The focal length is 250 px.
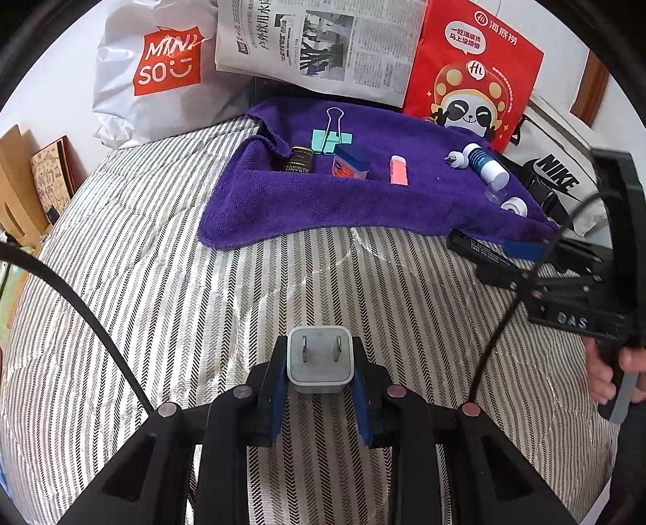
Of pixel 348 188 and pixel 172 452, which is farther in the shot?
pixel 348 188

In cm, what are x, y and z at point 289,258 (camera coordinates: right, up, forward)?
(-2.1, 0.3, 16.0)

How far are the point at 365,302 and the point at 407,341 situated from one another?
0.114 feet

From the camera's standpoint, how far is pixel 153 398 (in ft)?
0.305

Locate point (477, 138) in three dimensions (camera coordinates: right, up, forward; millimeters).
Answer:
(245, 201, 307)

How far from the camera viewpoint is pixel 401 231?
7.48 inches

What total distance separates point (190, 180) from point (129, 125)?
16.7 cm

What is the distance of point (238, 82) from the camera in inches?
10.10

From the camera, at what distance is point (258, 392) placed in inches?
3.01

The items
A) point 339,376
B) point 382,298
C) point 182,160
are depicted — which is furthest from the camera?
point 182,160

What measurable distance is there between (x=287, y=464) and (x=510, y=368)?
157 mm

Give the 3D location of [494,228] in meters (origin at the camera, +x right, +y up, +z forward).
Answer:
(0.159, 0.035, 0.191)

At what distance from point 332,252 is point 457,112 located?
0.331 metres

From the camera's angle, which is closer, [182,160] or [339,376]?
[339,376]

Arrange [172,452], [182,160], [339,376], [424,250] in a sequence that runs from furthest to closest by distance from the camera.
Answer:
[182,160]
[424,250]
[339,376]
[172,452]

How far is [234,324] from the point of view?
128 mm

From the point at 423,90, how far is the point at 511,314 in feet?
1.037

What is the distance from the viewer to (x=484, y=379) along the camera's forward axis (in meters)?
0.122

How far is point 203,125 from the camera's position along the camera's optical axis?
10.77 inches

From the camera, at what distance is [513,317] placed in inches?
6.12

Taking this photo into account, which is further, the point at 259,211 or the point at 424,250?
the point at 424,250

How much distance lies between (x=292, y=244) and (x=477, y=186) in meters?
0.257

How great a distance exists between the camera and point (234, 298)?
13.8 cm
